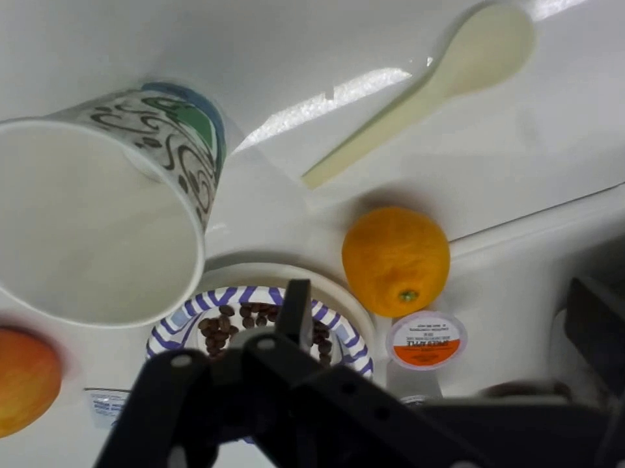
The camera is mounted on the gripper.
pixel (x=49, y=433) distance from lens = 431 mm
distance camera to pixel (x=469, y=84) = 246 mm
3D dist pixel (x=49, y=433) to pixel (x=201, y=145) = 350 mm
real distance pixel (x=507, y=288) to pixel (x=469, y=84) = 148 mm
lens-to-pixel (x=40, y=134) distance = 174 mm
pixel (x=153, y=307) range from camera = 201 mm
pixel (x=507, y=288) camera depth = 320 mm
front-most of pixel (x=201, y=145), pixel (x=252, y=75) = pixel (x=201, y=145)
